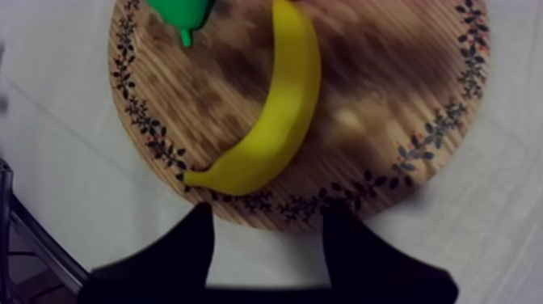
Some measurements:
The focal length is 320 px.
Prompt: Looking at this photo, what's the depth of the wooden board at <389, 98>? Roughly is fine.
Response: Maybe 20 cm.

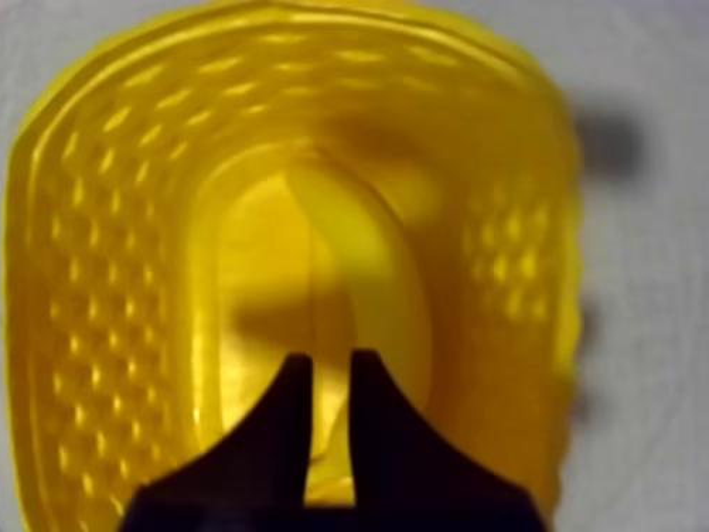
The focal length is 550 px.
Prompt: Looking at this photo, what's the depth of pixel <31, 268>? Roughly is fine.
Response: Maybe 17 cm.

